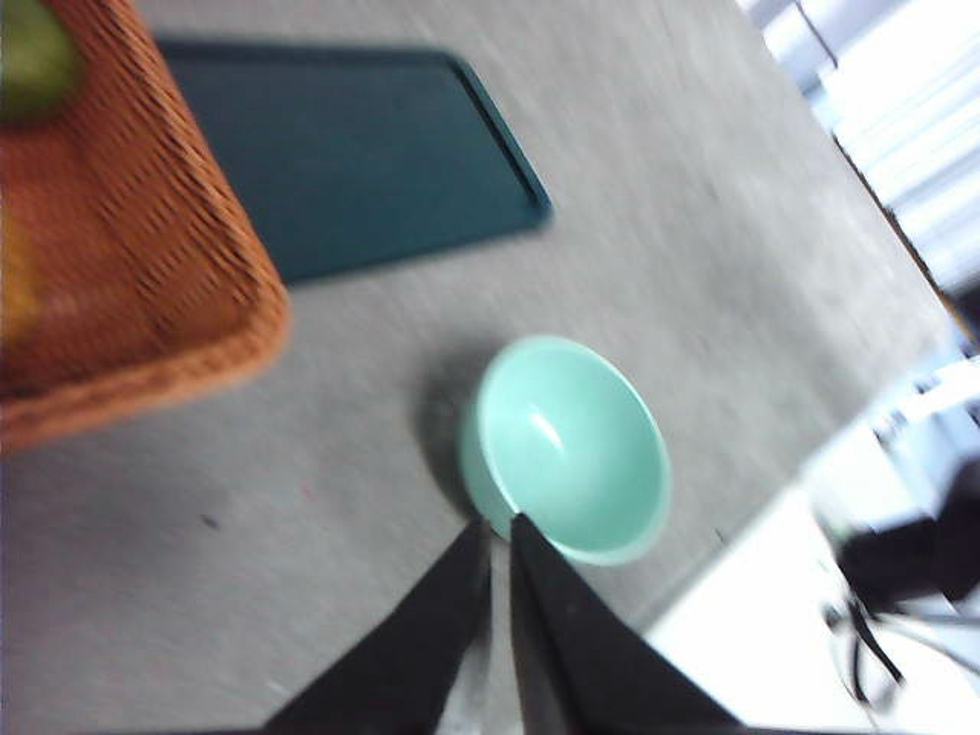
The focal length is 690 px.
the green fruit at [39, 54] distance from lens ... 0.281m
the wicker basket at [164, 307] distance from lens ... 0.303m
the wicker basket at [164, 307] lateral side ... left
the green fruit at [39, 54] left-right relation to gripper ... left
